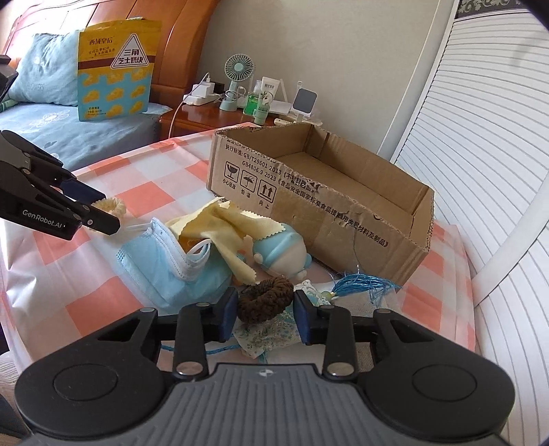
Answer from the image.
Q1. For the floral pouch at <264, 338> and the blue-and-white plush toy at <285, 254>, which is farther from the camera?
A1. blue-and-white plush toy

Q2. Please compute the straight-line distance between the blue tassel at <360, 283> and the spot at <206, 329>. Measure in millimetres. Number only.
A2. 164

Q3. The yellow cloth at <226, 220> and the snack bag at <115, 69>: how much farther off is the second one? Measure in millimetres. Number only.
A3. 309

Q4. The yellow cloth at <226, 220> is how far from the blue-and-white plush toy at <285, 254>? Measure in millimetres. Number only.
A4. 58

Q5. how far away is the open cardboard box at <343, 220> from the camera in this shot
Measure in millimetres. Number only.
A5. 222

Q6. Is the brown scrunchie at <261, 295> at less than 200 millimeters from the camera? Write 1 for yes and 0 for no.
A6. 1

